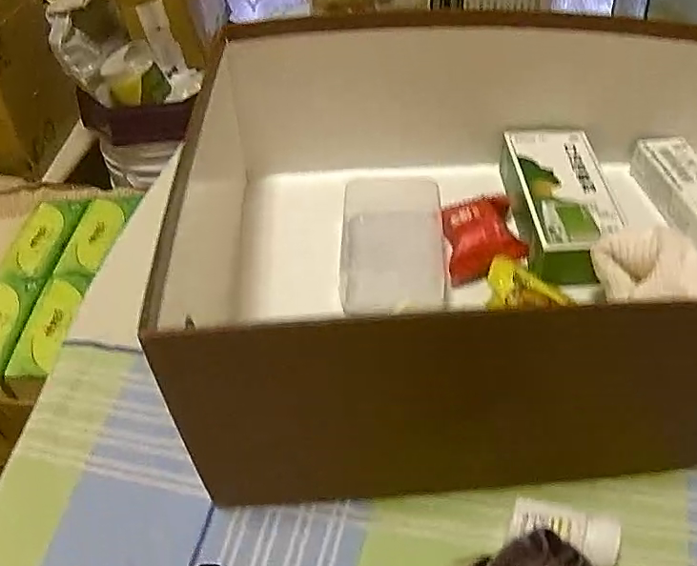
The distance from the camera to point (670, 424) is 10.9 inches.
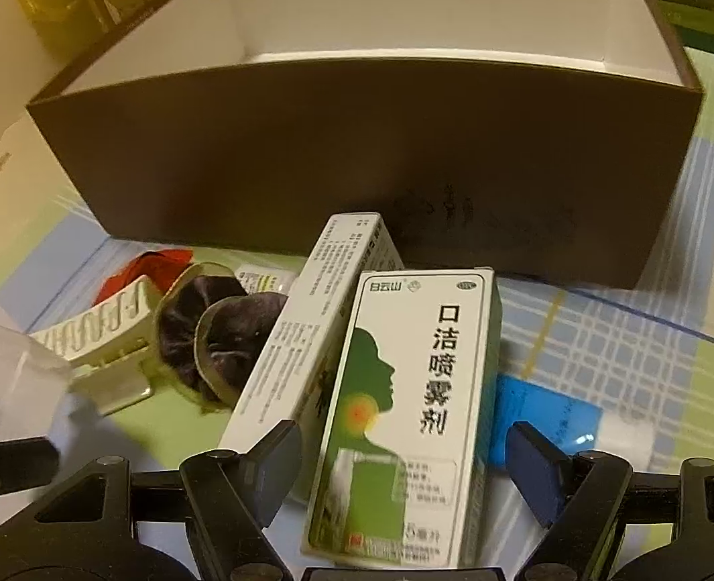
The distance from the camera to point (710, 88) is 12.7 inches.
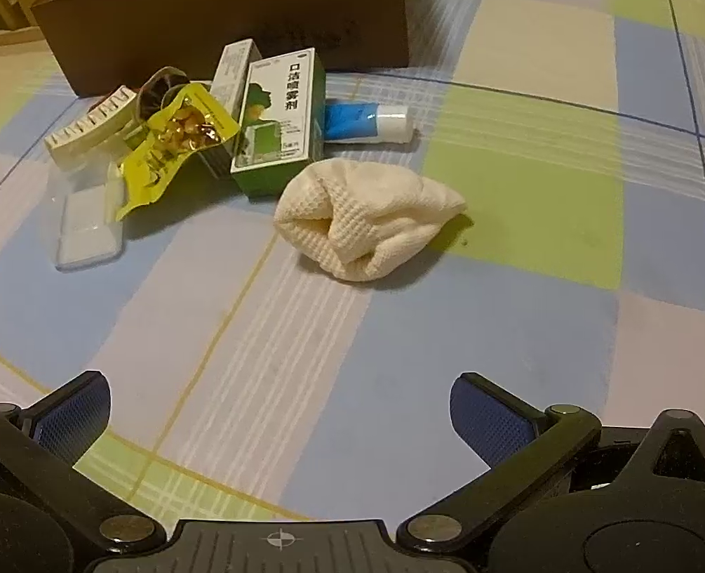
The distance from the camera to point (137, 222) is 14.2 inches.
